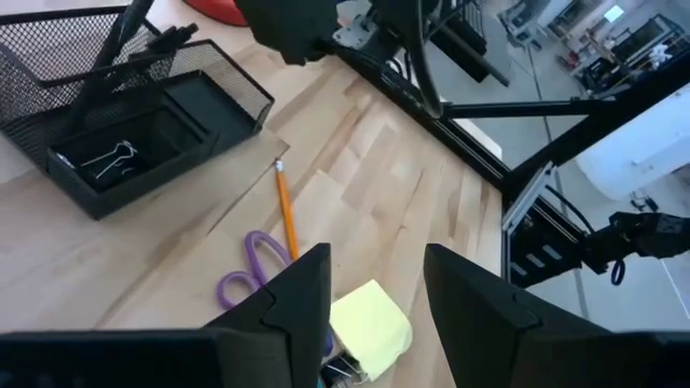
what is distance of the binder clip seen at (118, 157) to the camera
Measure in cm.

It's about 30.2 centimeters away.

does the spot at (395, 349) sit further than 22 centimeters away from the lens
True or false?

true

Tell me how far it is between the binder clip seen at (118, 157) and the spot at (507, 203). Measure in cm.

Looks like 65.8 centimeters.

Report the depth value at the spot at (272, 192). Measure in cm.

Depth: 38.9 centimeters.

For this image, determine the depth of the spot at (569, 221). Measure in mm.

731 millimeters.

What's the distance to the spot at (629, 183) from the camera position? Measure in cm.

The depth is 347.7 centimeters.

